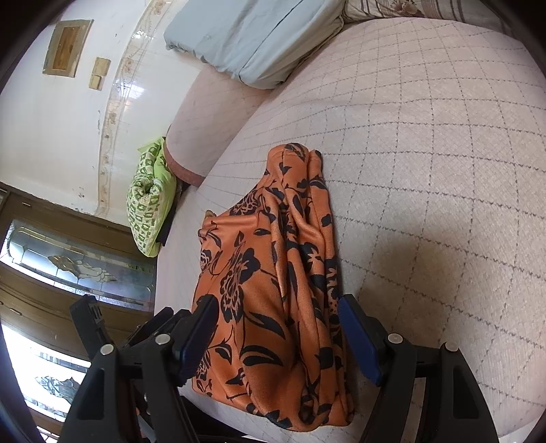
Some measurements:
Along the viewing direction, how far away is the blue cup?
No blue cup in view

Give a pixel on the garment, and its distance along the optical axis in cm.
(273,290), 14.4 cm

